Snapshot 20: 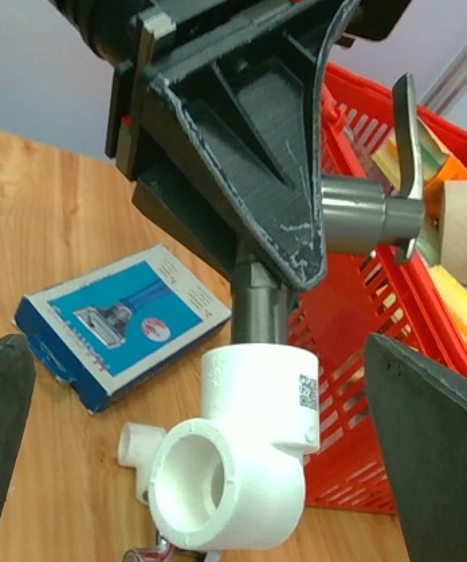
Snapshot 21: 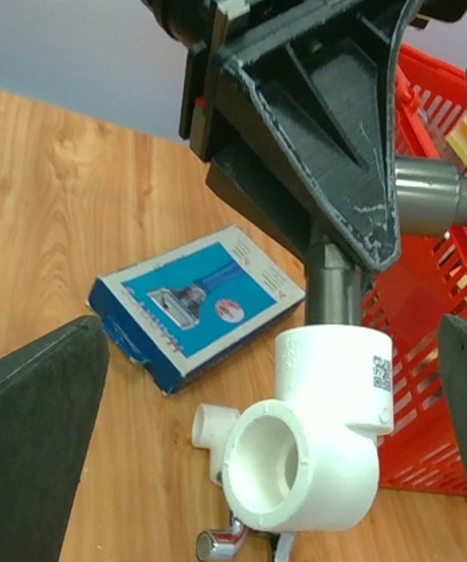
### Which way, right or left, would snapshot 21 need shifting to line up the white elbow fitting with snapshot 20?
left

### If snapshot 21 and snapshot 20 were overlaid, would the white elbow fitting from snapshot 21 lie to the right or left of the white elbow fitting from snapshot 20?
right

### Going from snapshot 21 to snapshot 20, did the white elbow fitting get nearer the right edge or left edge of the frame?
left edge

